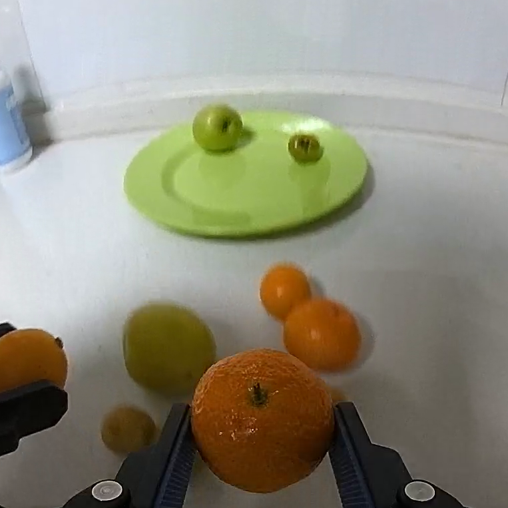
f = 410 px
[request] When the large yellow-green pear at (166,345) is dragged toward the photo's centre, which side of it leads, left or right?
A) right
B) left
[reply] A
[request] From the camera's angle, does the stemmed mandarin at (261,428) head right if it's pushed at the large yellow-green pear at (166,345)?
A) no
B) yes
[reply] A
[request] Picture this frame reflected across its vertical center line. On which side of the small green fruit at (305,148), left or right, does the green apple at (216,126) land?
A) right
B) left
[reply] A
